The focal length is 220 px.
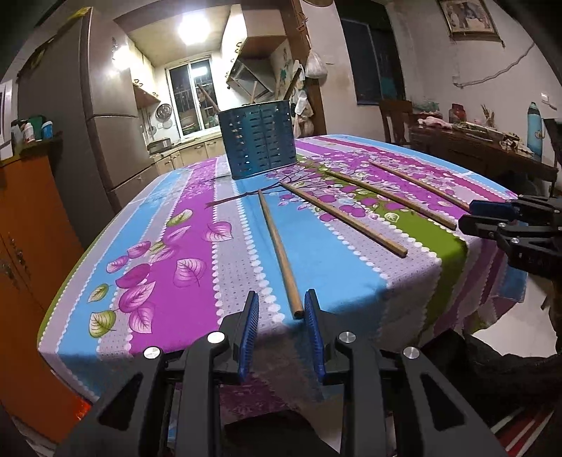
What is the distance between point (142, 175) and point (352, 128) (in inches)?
63.83

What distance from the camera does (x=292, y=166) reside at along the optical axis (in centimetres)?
42.3

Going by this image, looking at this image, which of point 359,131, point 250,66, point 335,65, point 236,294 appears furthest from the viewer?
point 250,66

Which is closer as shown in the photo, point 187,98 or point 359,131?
point 359,131

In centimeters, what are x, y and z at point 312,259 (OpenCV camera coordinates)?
(2.5, 1.6, 17.2)

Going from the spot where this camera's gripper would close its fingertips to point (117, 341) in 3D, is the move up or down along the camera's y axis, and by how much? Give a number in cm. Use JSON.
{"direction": "down", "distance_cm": 4.6}

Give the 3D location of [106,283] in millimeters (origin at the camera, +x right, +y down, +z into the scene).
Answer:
(-201, 51, 187)

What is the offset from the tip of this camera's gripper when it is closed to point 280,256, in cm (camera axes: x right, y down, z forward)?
(0.0, -2.1, 4.7)

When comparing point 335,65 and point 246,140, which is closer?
point 246,140

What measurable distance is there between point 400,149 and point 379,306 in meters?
0.52

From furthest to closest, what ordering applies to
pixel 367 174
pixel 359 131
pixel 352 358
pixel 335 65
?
1. pixel 359 131
2. pixel 335 65
3. pixel 367 174
4. pixel 352 358

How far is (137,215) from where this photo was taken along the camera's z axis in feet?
1.19

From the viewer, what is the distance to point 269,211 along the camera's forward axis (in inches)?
10.27

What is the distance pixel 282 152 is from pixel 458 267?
1.213 ft

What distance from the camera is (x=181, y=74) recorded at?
2518mm

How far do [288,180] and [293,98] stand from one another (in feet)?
6.05

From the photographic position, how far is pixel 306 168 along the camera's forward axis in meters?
0.40

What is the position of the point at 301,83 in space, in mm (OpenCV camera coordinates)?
(172, -1239, 1395)

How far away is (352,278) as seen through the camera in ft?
0.48

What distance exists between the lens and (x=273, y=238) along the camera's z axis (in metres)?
0.20

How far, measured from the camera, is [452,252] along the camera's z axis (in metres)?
0.14

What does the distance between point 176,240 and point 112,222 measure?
0.936ft

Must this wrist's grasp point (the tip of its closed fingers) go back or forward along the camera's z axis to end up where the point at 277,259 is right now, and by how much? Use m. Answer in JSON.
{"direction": "forward", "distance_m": 0.048}

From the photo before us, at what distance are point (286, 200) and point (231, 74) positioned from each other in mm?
3031

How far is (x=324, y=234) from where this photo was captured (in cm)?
20.0

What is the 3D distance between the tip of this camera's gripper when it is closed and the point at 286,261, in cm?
4.3

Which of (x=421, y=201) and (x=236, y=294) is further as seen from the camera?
(x=421, y=201)
